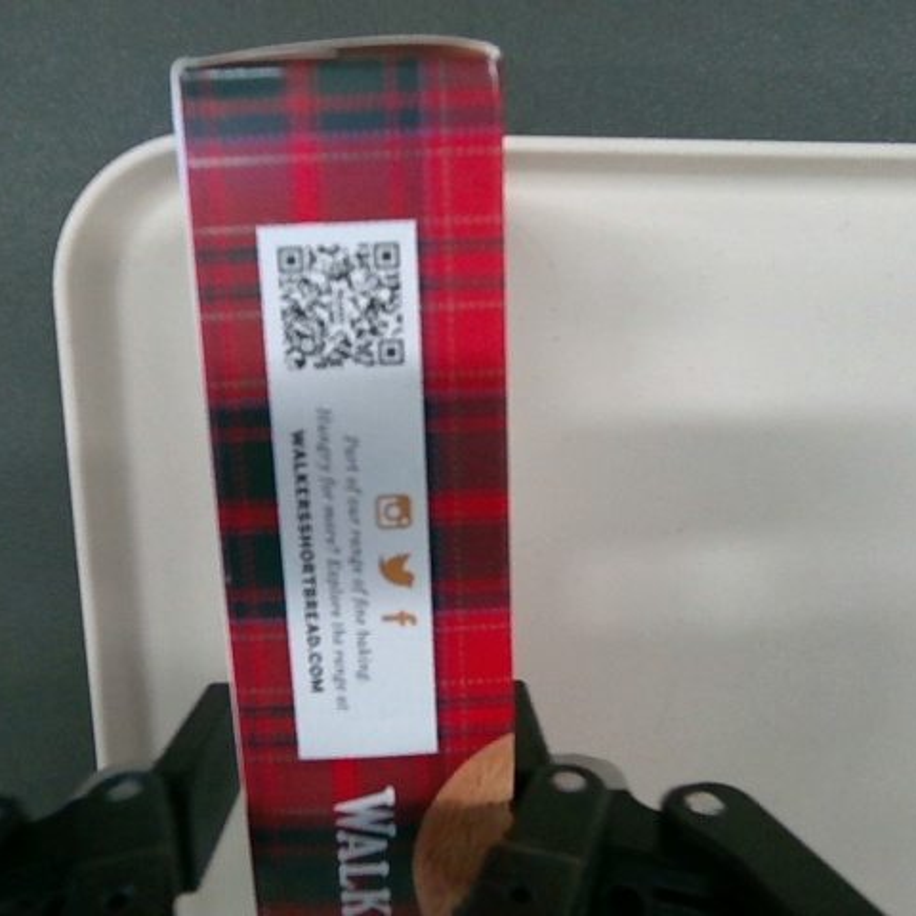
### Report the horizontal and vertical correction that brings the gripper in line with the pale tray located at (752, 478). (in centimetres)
Translate 9.7 cm to the right and 4.6 cm up.

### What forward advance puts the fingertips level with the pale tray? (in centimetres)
Approximately 2.9 cm.

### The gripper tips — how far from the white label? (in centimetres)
7.9 cm away.

